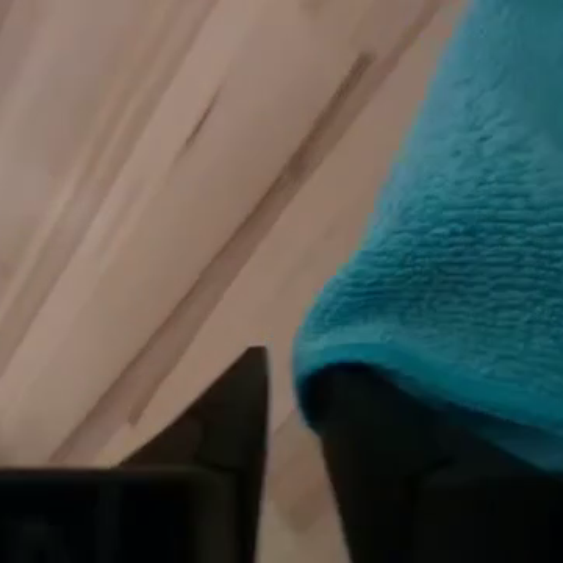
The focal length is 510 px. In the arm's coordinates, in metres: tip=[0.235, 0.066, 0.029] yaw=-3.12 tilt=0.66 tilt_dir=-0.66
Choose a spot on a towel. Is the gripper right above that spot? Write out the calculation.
Towel: pixel (562, 235)
Spot straight below the gripper: (373, 355)
Offset right in the image ≈ 0.050 m
Offset up in the image ≈ 0.028 m
Image right, in the arm's axes = (cos(yaw), sin(yaw)) = (cos(-3.12), sin(-3.12)) = (-1.000, -0.022)
Image up, in the arm's axes = (-sin(yaw), cos(yaw)) = (0.022, -1.000)
Move = offset right × image right + offset up × image up = 0.050 × (-1.000, -0.022) + 0.028 × (0.022, -1.000) = (-0.049, -0.029) m
Target = tip + move = (0.235, 0.066) + (-0.049, -0.029) = (0.186, 0.037) m
Length of the move = √((-0.049)² + (-0.029)²) = 0.057 m
Lined up (within 0.02 m)? 0.057 ≥ 0.02, so no
